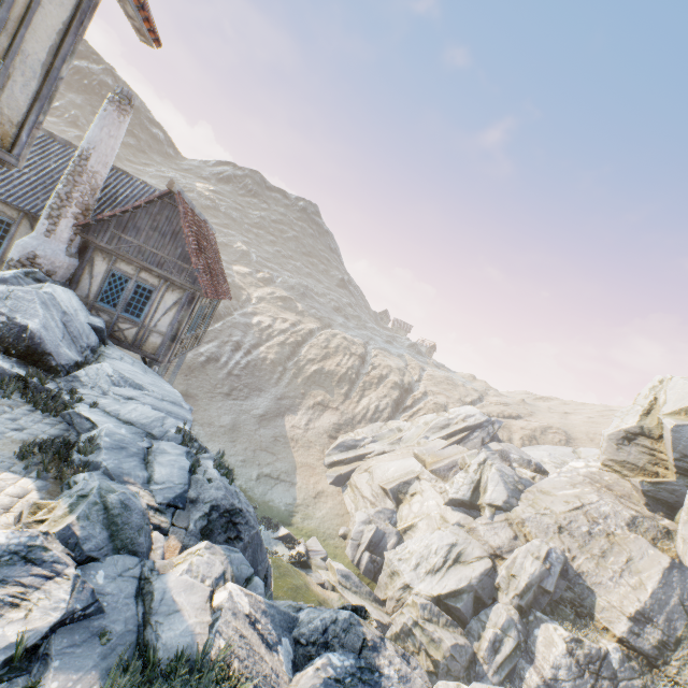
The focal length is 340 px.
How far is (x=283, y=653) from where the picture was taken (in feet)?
13.8

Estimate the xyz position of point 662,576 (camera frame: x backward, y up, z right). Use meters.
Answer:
(-17.28, -11.69, 16.01)

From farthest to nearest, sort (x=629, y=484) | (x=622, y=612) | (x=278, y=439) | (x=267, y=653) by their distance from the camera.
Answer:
(x=278, y=439) > (x=629, y=484) > (x=622, y=612) > (x=267, y=653)

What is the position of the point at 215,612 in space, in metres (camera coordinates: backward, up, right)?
(-4.02, -3.13, -1.50)

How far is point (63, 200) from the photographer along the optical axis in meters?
11.2

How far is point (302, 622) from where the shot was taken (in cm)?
471

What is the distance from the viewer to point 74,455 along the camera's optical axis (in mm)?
5719

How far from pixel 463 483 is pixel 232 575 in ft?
81.1

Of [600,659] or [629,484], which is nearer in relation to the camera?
[600,659]

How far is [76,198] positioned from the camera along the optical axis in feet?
37.1

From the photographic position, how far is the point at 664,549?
62.3 feet

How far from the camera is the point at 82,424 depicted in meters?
6.64

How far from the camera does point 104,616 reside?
3.41 m

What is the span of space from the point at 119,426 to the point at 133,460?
3.41 ft

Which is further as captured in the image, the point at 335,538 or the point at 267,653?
the point at 335,538

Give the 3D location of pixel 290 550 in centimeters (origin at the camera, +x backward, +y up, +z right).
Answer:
(-2128, -1280, -329)

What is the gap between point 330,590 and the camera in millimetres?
19250

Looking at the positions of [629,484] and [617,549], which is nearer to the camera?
[617,549]

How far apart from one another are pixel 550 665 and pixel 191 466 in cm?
1971

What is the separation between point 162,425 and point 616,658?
22.0 m

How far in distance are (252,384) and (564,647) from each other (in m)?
31.8

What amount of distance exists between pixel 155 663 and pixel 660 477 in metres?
30.1

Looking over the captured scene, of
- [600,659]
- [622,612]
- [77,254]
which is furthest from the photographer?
[622,612]
